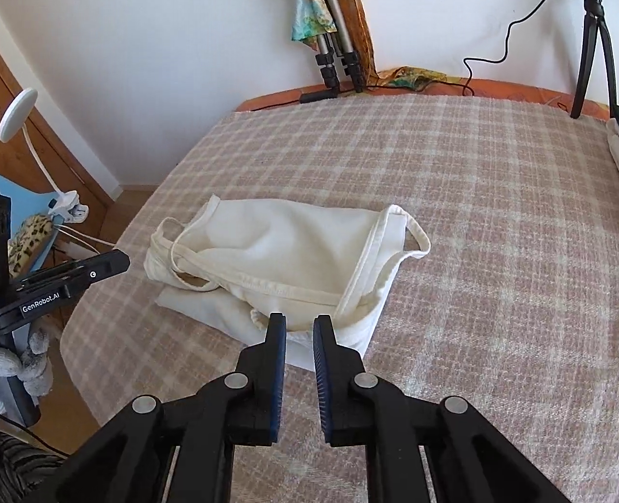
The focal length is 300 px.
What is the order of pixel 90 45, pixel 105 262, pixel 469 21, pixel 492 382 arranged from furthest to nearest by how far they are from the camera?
pixel 90 45, pixel 469 21, pixel 105 262, pixel 492 382

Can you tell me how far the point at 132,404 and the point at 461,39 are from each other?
533mm

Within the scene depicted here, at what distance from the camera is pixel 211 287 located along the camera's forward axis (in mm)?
246

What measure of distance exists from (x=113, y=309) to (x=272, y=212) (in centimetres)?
25.0

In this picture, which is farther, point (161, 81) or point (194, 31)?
point (161, 81)

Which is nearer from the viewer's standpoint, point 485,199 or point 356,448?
point 356,448

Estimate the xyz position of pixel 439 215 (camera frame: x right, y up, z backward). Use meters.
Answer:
(0.113, 0.031, -0.241)

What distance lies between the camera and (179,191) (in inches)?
17.25

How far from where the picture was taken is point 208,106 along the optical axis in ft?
2.24

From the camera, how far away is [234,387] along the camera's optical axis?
0.07 metres

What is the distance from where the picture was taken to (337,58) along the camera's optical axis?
16.61 inches

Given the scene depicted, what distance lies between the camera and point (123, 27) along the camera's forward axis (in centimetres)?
50.7

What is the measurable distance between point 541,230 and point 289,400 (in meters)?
0.24

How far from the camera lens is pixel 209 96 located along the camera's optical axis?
0.65m

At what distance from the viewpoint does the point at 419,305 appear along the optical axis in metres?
0.20

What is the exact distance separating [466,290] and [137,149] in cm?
124.7

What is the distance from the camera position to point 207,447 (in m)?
0.05

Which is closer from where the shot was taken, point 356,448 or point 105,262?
point 356,448

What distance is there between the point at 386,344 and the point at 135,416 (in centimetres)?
16.8

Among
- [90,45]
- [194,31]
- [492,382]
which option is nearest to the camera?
[492,382]

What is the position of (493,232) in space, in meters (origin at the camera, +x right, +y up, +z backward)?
(0.152, 0.015, -0.211)

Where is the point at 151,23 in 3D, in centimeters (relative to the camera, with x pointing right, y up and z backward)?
(-37.4, 55.5, -48.5)

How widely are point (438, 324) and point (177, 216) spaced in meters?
0.36
